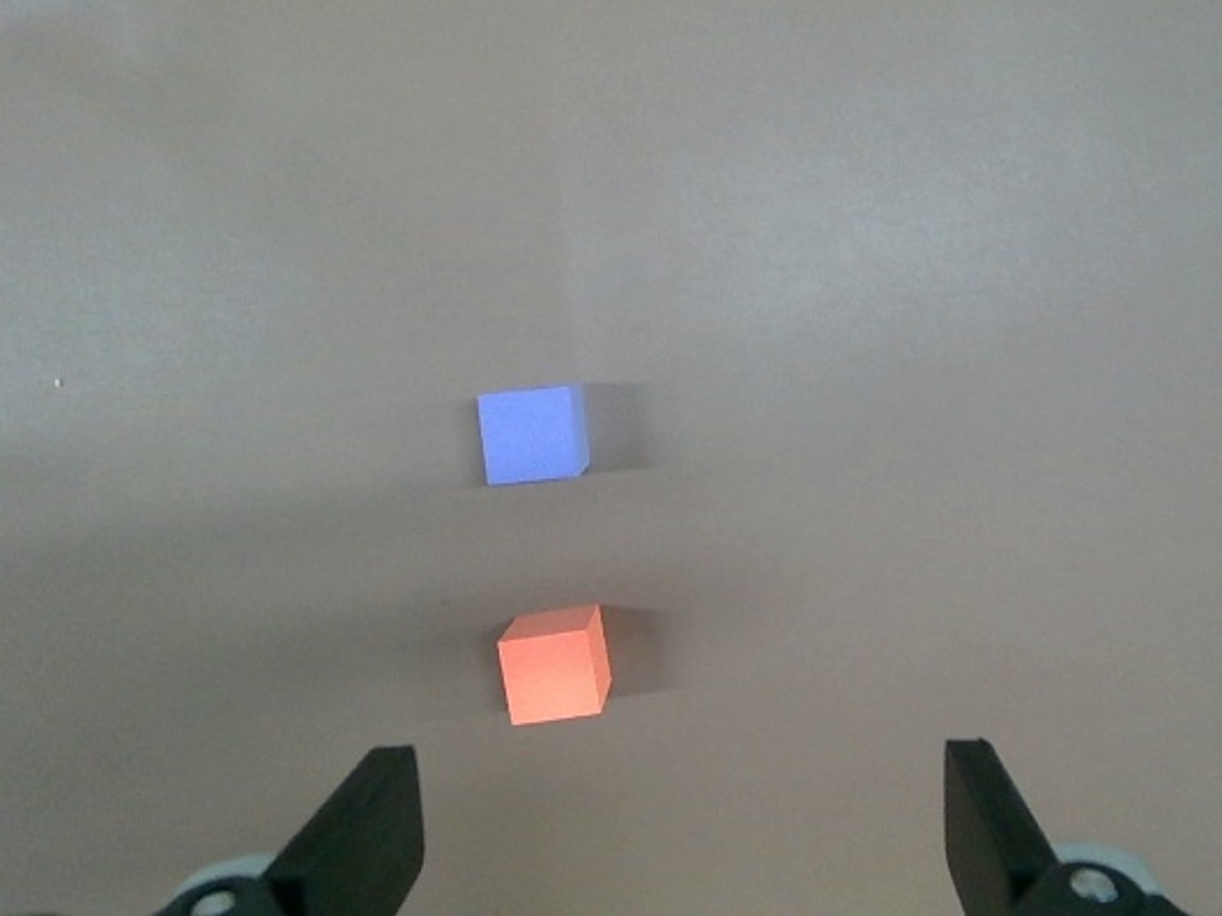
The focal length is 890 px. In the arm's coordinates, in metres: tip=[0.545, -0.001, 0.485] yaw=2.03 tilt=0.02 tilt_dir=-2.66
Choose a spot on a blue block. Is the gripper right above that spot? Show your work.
Blue block: pixel (535, 429)
Where the gripper would land: (721, 450)
Gap right in the picture ≈ -0.119 m
Gap up in the picture ≈ 0.023 m
Picture right, in the arm's axes = (cos(yaw), sin(yaw)) = (cos(2.03), sin(2.03)) = (-0.443, 0.896)
Picture up, in the arm's axes = (-sin(yaw), cos(yaw)) = (-0.896, -0.443)
Move = gap right * picture right + gap up * picture up = -0.119 * (-0.443, 0.896) + 0.023 * (-0.896, -0.443) = (0.032, -0.117) m
New position = tip + move = (0.545, -0.001) + (0.032, -0.117) = (0.577, -0.118) m
Length of the move = sqrt(0.032^2 + (-0.117)^2) = 0.121 m
Lined up (within 0.02 m)? 0.121 >= 0.02, so no
